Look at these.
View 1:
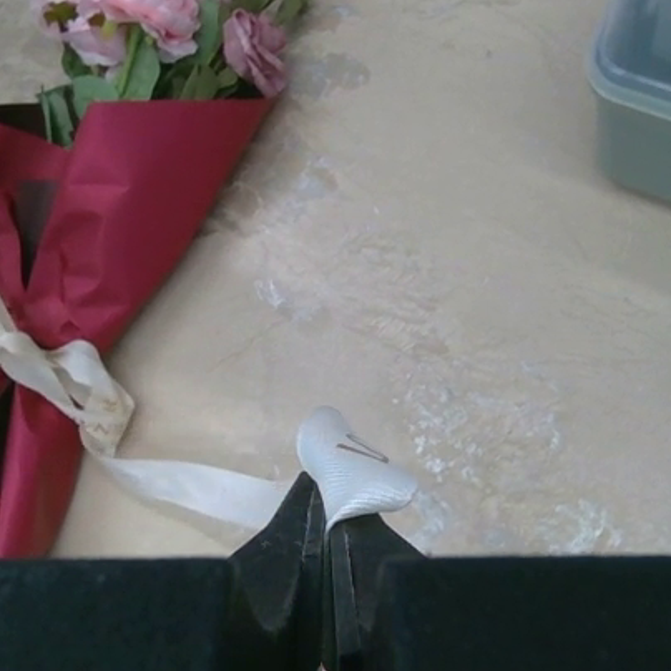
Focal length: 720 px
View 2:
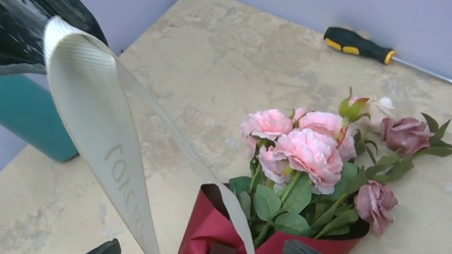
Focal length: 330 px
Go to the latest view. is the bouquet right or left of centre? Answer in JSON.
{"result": "right"}

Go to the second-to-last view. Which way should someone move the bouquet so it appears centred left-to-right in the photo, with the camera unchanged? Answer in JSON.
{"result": "right"}

